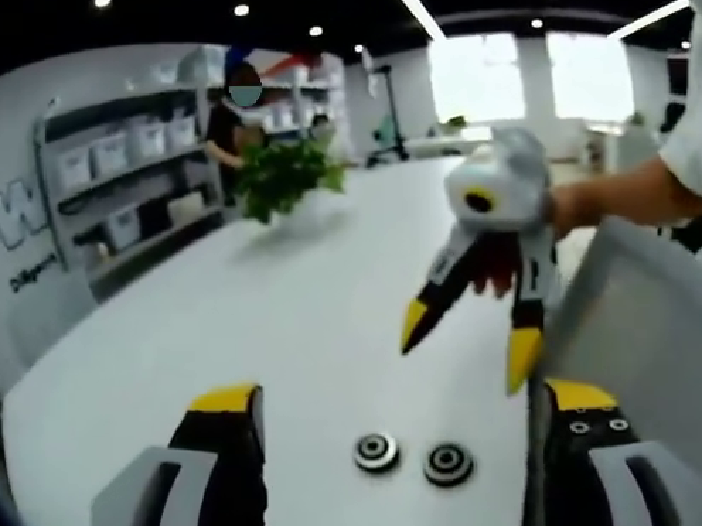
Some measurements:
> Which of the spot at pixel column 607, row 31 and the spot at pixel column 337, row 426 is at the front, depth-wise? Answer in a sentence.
Pretty sure it's the spot at pixel column 337, row 426.
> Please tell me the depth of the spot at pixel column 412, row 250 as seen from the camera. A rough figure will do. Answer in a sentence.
I'd say 0.6 m.
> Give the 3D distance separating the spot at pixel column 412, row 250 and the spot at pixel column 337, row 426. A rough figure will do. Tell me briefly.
Somewhere around 0.4 m.
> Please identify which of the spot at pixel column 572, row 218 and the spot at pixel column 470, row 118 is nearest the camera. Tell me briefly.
The spot at pixel column 572, row 218, it seems.
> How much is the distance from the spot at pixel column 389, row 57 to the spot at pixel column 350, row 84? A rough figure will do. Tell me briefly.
About 0.9 m apart.
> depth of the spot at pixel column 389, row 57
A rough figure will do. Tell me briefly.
Somewhere near 4.3 m.
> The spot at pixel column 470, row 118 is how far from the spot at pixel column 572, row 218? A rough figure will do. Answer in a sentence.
It's about 4.9 m.
